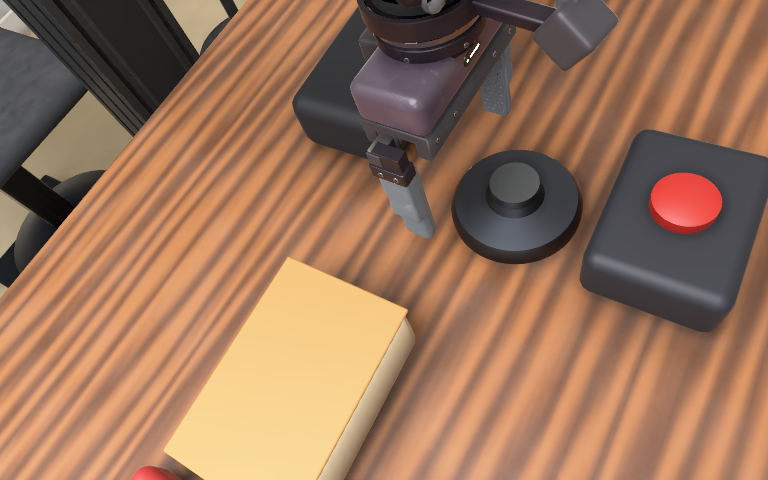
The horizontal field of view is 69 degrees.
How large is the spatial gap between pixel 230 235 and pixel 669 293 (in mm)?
346

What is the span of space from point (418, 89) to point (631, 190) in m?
0.174

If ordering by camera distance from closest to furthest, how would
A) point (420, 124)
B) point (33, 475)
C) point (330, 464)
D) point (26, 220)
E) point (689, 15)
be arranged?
point (420, 124), point (330, 464), point (33, 475), point (689, 15), point (26, 220)

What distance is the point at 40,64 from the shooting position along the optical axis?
114.5cm

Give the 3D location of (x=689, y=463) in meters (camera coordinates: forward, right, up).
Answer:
(0.332, 0.182, -0.133)

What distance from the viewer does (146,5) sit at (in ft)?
2.880

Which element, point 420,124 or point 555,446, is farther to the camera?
point 555,446

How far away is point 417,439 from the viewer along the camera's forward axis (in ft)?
1.225

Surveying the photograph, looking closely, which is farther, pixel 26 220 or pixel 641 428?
pixel 26 220

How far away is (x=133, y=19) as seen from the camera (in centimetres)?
86.6

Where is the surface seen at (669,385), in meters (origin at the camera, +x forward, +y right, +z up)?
(0.355, 0.181, -0.092)

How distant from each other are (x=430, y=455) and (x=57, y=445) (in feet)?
0.951

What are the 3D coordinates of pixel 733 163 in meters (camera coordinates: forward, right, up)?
(0.364, 0.228, 0.050)

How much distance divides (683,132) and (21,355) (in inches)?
22.78

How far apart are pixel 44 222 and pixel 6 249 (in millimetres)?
263

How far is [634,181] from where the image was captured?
37.4cm

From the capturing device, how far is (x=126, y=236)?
0.518m

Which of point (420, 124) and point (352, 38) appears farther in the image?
point (352, 38)

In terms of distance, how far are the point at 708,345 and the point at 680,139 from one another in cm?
13.9

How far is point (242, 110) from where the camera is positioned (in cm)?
56.5

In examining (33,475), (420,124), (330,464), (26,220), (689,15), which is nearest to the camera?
(420,124)

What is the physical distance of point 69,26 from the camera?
0.786 meters

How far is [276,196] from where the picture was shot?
50.1cm
